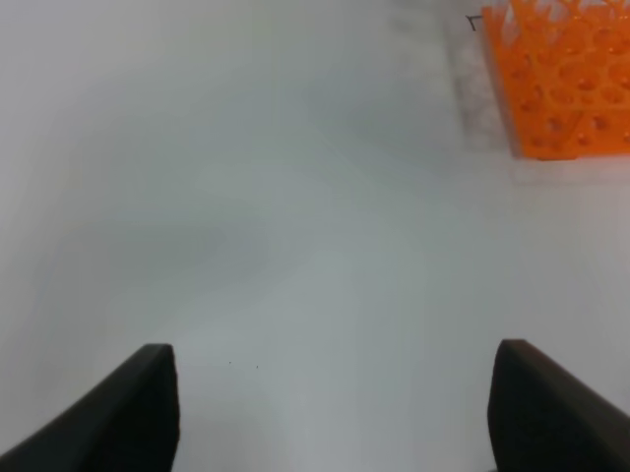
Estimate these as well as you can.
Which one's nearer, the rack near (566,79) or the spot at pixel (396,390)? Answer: The spot at pixel (396,390)
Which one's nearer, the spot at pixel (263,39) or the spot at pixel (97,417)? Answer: The spot at pixel (97,417)
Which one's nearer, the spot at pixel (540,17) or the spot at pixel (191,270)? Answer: The spot at pixel (191,270)
